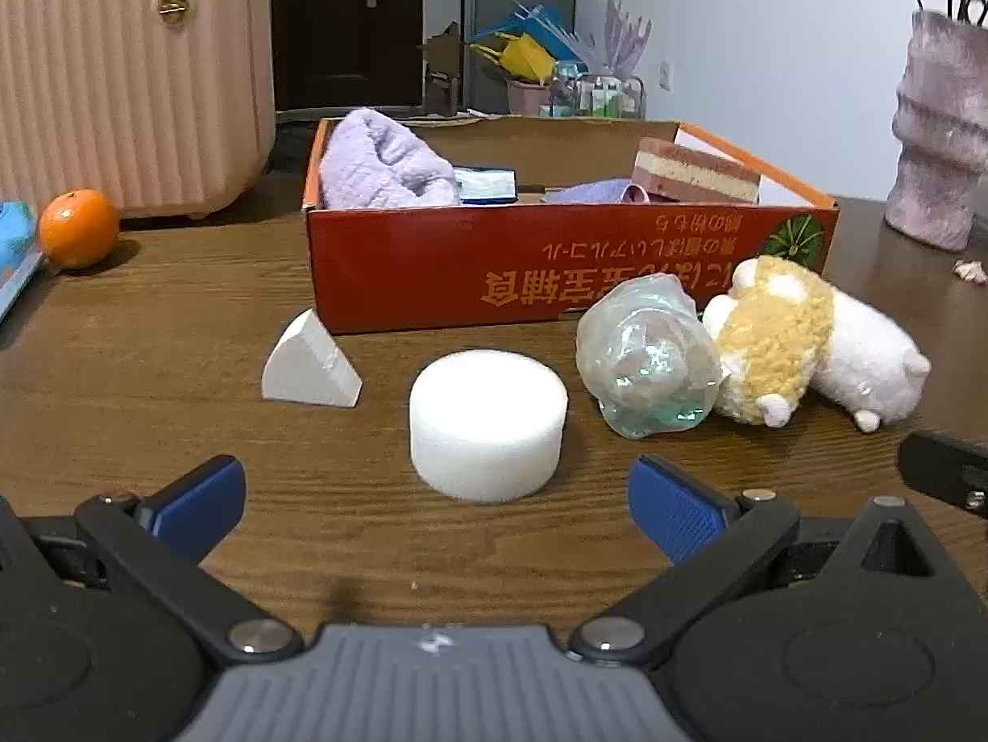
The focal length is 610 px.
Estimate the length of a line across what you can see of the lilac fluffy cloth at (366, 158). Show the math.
True span ≈ 6.5 cm
Endpoints: (322, 159), (440, 157)
Apparent span = √((440 − 322)² + (159 − 157)²) = 118 px
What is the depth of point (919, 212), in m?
0.47
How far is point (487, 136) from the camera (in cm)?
50.1
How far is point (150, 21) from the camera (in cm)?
36.9
